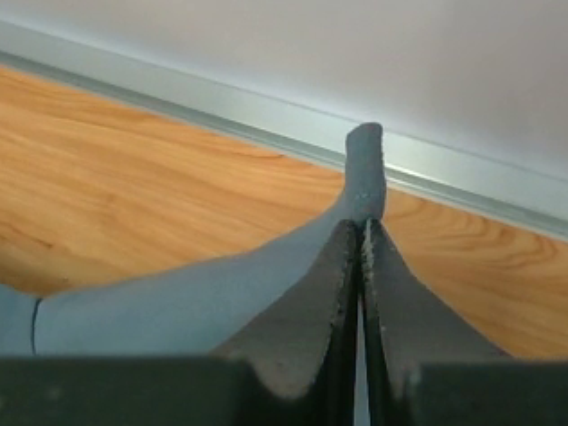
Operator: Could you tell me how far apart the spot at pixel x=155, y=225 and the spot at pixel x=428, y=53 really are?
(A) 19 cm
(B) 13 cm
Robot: (A)
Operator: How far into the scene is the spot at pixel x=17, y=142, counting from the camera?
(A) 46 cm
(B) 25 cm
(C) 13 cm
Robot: (A)
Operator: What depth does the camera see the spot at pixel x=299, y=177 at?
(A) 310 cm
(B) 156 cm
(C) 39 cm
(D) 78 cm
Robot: (C)
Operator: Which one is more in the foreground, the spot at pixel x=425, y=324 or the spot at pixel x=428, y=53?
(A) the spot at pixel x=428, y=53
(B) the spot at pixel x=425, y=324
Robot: (B)
